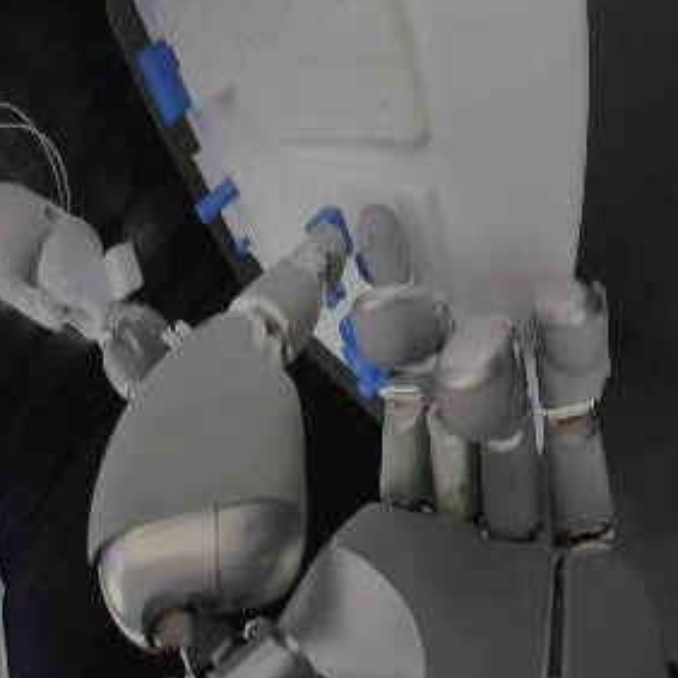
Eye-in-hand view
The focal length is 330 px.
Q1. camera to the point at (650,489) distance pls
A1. 10.8cm

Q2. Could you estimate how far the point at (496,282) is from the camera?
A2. 11.6cm

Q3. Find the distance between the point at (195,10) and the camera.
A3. 15.3cm

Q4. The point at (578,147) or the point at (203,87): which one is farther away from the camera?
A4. the point at (203,87)

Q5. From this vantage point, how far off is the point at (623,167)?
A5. 5.8cm

